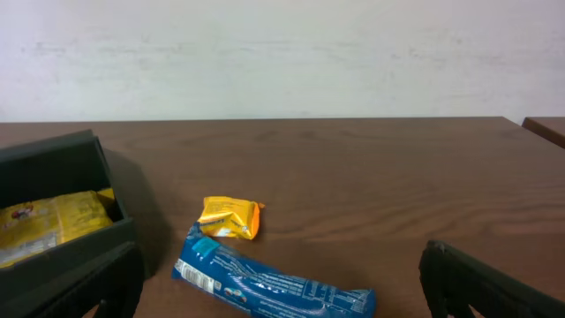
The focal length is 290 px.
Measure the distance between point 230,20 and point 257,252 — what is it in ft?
1.36

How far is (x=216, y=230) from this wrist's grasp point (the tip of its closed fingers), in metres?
0.23

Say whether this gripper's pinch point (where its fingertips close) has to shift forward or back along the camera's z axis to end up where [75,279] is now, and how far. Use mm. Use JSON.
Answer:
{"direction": "back", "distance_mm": 29}

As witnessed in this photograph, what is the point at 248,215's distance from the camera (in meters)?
0.31

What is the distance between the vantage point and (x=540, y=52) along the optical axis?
573 millimetres

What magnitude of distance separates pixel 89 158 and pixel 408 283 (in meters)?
0.39

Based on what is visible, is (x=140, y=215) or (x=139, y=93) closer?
(x=140, y=215)

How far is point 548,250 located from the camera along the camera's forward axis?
1.023 feet

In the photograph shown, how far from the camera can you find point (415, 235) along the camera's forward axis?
1.080ft

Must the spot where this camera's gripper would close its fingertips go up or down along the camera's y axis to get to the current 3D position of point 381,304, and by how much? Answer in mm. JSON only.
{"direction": "down", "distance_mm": 98}

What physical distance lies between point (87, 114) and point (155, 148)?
22.5 centimetres

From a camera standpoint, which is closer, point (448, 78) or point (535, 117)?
point (448, 78)

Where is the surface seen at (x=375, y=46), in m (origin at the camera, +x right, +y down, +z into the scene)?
(0.185, -0.216, 0.553)

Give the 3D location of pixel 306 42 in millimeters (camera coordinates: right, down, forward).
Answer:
(51, -219, 545)

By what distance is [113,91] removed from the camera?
1.881 feet

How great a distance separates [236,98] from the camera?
1.946ft

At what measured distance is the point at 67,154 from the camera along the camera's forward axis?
339mm

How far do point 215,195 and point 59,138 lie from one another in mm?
204

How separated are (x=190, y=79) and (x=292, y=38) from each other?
0.22 m

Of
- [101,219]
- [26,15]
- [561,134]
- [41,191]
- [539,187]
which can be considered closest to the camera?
[101,219]

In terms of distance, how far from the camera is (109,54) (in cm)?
53.9

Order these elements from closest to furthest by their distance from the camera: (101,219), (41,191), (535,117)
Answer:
(101,219), (41,191), (535,117)

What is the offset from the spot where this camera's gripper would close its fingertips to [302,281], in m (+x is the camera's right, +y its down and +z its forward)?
(0.019, 0.067, 0.140)

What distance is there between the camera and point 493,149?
508 millimetres

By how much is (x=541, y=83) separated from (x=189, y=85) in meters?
0.74

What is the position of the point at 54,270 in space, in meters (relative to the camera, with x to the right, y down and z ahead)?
(-0.172, 0.086, 0.216)

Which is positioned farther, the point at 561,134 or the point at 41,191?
the point at 561,134
